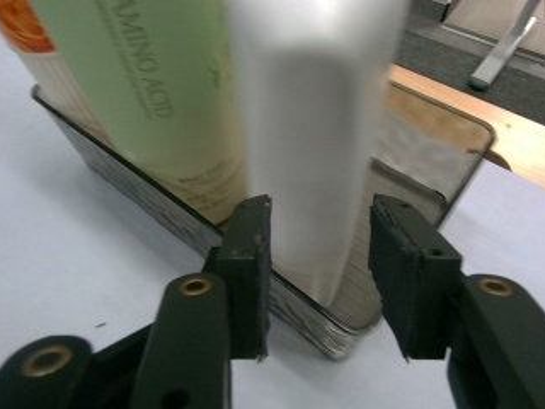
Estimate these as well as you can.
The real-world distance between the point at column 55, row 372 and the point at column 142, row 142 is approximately 0.154 m.
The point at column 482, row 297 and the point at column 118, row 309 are 0.234 m apart.
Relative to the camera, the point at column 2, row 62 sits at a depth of 0.397 m.
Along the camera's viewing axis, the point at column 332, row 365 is 0.218 m out.
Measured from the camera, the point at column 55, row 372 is 0.053 m away.
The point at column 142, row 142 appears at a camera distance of 0.192 m.
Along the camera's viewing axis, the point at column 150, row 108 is 0.172 m out.
